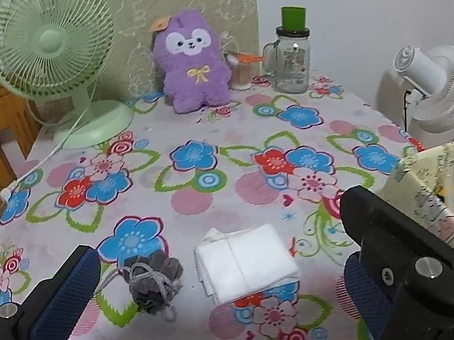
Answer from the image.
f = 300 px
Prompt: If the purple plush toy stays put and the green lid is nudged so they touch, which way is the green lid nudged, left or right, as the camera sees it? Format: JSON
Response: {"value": "left"}

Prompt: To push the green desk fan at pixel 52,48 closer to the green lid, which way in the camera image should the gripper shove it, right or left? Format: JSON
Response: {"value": "right"}

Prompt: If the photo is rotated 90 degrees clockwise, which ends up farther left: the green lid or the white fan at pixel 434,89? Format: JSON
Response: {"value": "the white fan"}

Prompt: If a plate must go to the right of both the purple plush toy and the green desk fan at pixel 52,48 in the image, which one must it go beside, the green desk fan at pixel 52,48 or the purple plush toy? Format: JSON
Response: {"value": "the purple plush toy"}

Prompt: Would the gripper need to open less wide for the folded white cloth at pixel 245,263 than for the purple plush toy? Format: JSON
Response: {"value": "yes"}

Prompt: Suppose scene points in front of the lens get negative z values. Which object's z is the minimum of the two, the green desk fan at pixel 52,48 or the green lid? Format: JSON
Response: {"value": "the green lid"}

